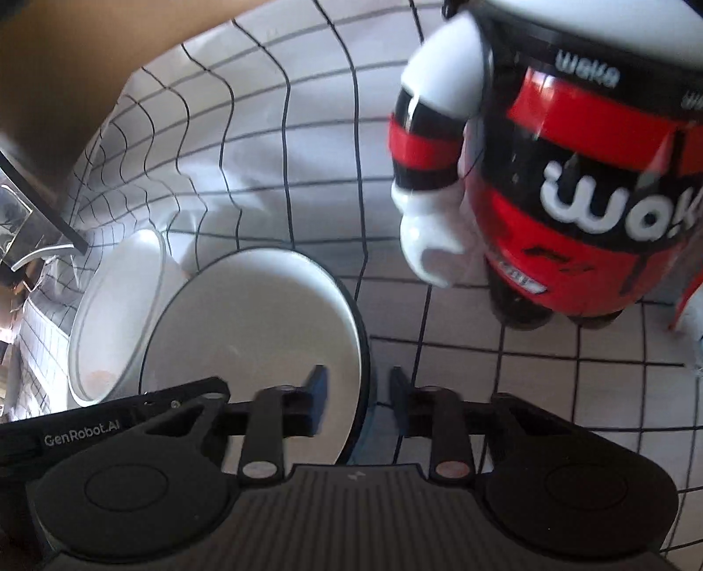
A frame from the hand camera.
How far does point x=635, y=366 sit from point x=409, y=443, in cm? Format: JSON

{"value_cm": 13.0}

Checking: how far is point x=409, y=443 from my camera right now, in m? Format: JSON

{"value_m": 0.154}

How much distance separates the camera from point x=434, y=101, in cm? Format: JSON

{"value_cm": 6.5}

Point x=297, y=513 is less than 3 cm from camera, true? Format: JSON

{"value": false}

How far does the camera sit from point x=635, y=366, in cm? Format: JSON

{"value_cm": 12.4}

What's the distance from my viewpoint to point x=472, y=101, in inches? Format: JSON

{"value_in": 2.5}

